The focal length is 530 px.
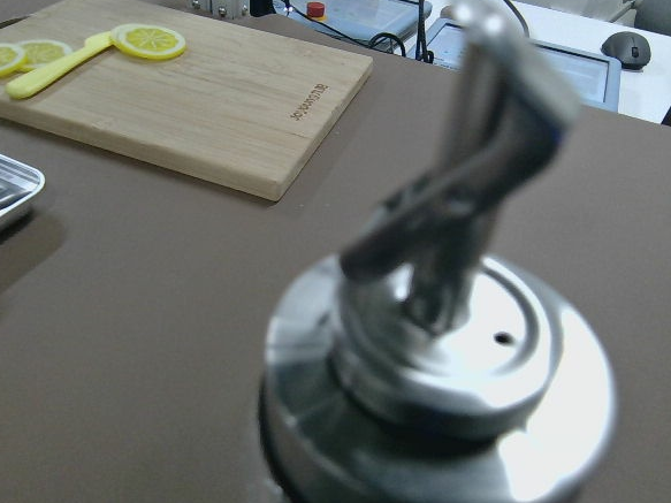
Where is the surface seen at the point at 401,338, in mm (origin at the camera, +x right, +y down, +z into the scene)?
(15, 21, 125)

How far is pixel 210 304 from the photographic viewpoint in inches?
11.55

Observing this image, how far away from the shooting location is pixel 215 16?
0.59 metres

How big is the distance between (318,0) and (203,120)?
1.975 ft

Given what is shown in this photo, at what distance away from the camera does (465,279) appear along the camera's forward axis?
12.3 cm

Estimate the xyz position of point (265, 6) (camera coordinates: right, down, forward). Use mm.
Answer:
(-84, -295, 641)

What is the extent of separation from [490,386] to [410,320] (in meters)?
0.02

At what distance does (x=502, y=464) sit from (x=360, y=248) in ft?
0.19

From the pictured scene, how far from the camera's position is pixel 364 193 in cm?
38.6

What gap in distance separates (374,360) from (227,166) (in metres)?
0.27

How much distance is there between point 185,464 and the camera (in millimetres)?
226

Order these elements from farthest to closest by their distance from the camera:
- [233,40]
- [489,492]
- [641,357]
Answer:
1. [233,40]
2. [641,357]
3. [489,492]

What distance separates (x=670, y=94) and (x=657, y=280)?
64.5 centimetres

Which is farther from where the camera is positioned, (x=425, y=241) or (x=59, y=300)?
(x=59, y=300)

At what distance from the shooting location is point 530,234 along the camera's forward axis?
374mm

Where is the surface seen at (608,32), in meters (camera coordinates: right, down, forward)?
(0.520, -0.417, 1.028)

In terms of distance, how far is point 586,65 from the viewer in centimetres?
81.8

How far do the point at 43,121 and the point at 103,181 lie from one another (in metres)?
0.08

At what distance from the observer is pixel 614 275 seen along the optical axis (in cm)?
35.2

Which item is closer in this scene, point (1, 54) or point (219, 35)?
point (1, 54)

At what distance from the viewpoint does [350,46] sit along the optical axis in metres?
0.58

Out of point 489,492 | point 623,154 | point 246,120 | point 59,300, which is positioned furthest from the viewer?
point 623,154

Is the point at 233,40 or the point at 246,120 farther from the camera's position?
the point at 233,40
